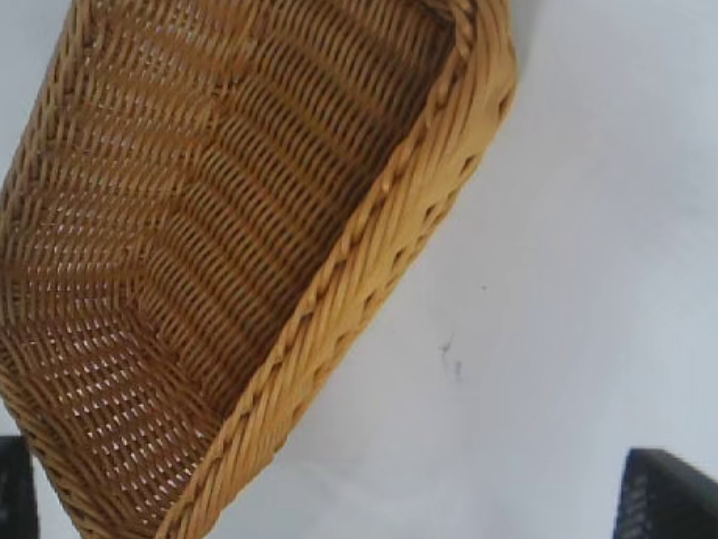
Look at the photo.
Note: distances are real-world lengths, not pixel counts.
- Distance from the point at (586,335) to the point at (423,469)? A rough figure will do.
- Approximately 9 cm.
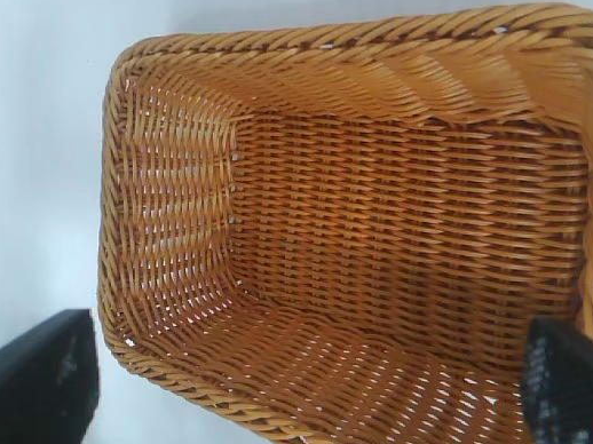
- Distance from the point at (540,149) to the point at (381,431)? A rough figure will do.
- Approximately 15 cm.
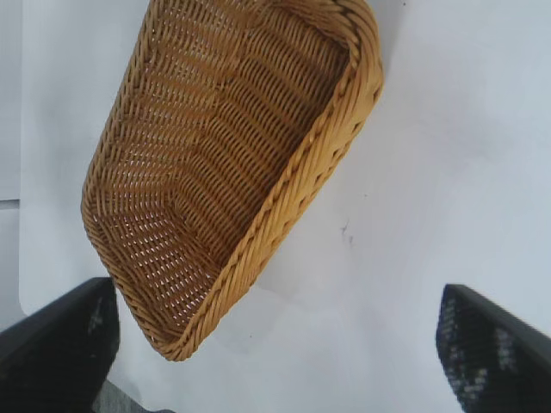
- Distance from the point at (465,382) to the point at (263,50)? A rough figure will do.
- Approximately 30 cm.
